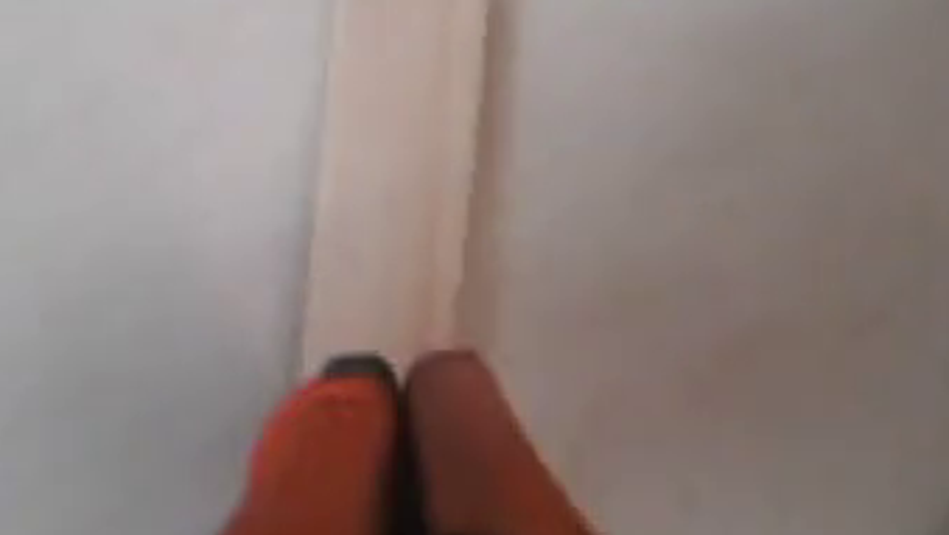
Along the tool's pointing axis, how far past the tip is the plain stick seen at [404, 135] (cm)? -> about 4.7 centimetres
